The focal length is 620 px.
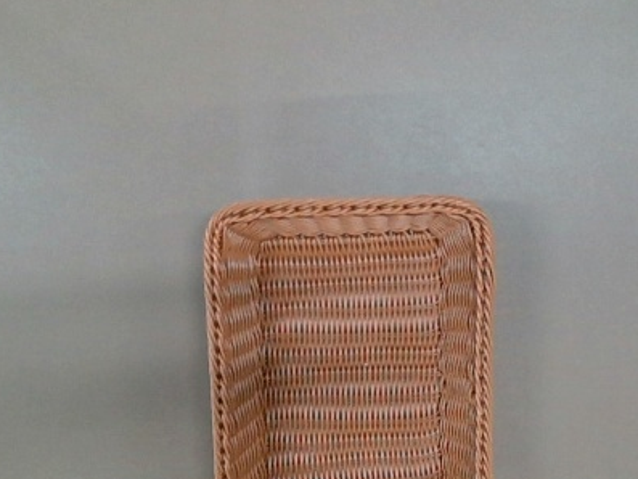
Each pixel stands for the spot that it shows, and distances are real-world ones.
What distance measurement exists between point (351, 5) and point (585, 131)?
0.24 metres

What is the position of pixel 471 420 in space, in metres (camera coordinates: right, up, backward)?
(0.136, -0.161, -0.534)

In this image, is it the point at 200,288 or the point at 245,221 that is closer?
the point at 245,221

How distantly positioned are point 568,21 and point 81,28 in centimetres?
43.3

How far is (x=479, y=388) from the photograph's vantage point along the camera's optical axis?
523mm

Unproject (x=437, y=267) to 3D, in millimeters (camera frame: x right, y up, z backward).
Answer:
(110, -26, -566)

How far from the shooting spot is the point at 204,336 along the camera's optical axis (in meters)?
0.59

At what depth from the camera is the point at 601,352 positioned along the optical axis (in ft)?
1.85

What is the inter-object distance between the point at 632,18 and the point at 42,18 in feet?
1.72

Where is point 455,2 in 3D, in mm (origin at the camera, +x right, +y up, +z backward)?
(122, 209, -553)

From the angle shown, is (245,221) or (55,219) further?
(55,219)

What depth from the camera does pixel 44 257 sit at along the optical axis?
59.8 cm

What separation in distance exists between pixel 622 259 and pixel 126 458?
509 millimetres

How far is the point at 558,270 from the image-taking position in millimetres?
563

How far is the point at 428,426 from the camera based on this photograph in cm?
57.9

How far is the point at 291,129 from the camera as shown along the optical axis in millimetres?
572

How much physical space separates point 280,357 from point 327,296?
73 millimetres

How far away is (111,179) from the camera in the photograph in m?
0.59

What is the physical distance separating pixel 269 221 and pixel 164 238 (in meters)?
0.11

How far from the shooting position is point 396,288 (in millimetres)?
571

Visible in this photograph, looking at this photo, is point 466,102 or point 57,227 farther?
point 57,227
